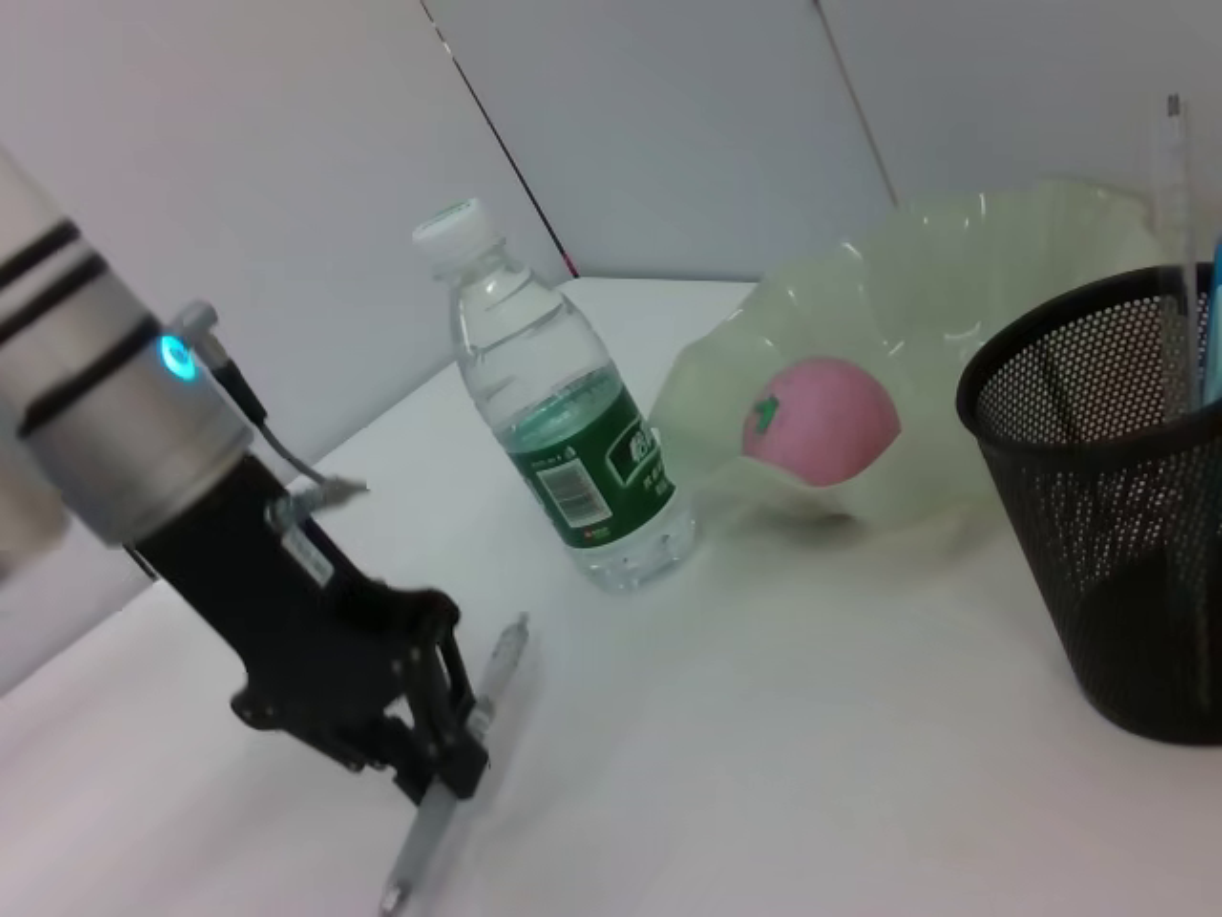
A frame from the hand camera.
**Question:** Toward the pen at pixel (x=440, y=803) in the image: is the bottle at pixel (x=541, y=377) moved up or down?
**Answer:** down

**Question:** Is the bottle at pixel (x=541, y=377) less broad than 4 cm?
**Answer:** no

